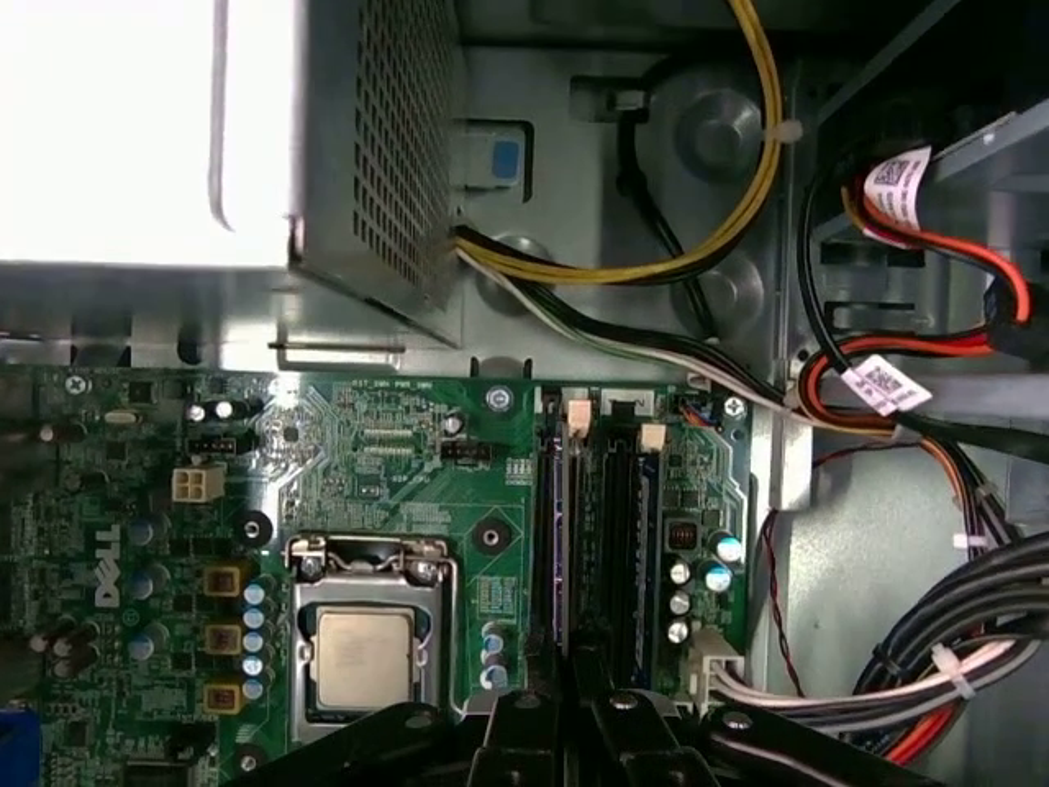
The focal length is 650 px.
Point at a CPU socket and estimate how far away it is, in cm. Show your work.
Location: (372, 599)
Endpoints: (292, 639), (457, 633)
Span in the image = √((457 − 292)² + (639 − 633)²) = 165 px
True span ≈ 5.0 cm
Depth = focal length × true span / span in the image = 650 × 5.0 / 165 = 19.7 cm
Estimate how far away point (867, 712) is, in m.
0.153
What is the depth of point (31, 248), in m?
0.060
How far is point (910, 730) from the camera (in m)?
0.153
